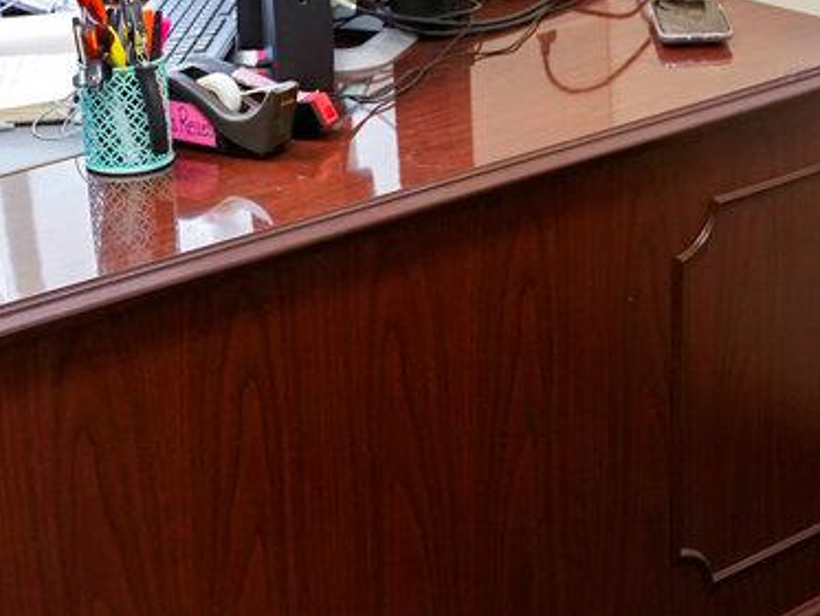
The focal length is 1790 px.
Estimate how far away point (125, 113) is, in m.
1.54
